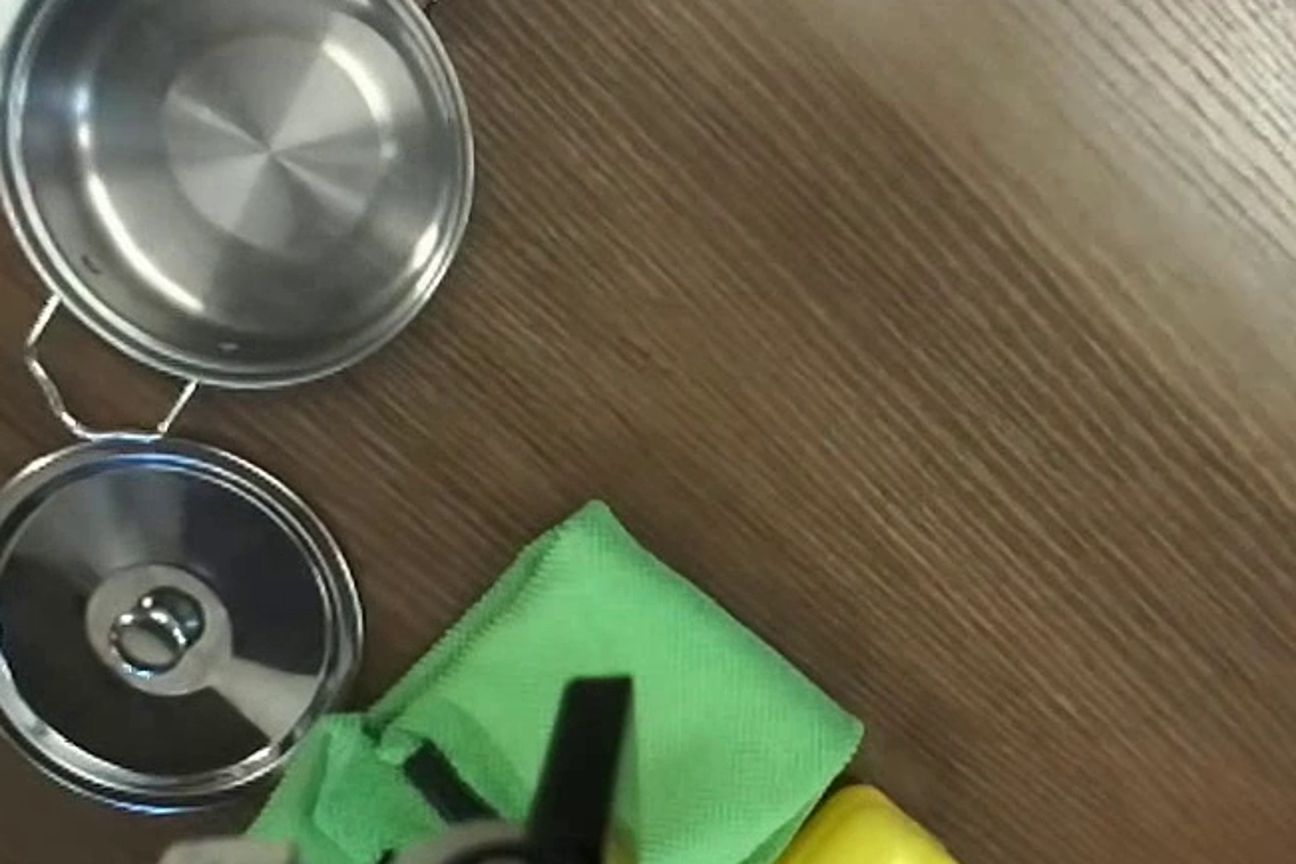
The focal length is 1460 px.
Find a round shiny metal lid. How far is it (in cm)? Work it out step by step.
Pixel: (160, 596)
Opposite edges: (26, 751), (274, 479)
Apparent span = √((274 − 26)² + (751 − 479)²) = 368 px
True span ≈ 9.7 cm
Depth = focal length × true span ÷ apparent span = 1460 × 9.7 ÷ 368 = 38.5 cm
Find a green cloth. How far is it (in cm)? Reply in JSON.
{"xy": [743, 739], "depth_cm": 34.4}
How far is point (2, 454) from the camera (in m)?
0.35
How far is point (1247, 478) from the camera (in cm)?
37.4
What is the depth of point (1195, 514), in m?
0.38
